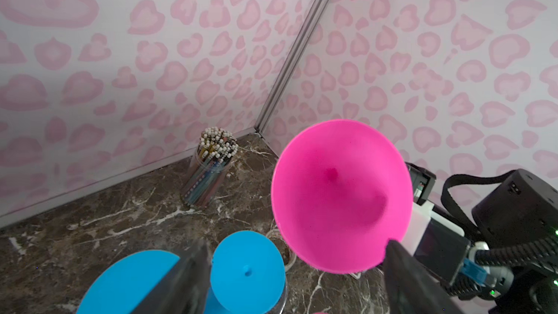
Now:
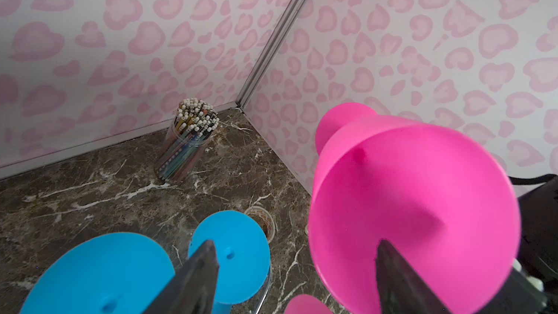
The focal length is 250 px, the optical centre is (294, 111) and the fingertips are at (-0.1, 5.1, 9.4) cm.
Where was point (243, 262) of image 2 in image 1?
[260, 278]
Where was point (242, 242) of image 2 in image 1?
[258, 259]
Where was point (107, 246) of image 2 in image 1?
[134, 263]
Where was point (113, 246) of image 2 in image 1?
[139, 264]
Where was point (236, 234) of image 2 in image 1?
[252, 253]
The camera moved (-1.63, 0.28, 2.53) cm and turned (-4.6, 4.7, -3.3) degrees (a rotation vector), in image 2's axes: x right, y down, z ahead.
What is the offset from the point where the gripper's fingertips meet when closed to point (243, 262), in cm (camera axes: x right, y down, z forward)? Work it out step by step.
Match in image 1: (260, 278)
Lens distortion: small, but non-square pixels can throw off triangulation
Depth ~ 22.9 cm
Right of the camera ~ -4.7 cm
Down from the camera ~ 12.9 cm
Offset = (right, down, depth) - fingertips = (-4.7, 12.9, 22.9) - (-0.1, 5.1, 9.4) = (-4.6, 7.8, 13.5) cm
Between the fingers? no
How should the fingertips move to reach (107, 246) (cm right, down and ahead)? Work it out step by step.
Match in image 1: (134, 263)
Lens distortion: small, but non-square pixels can throw off triangulation
Depth ~ 16.6 cm
Right of the camera ~ -12.4 cm
Down from the camera ~ 8.4 cm
Offset = (right, down, depth) - fingertips = (-12.4, 8.4, 16.6) - (-0.1, 5.1, 9.4) = (-12.3, 3.3, 7.2) cm
Between the fingers? no
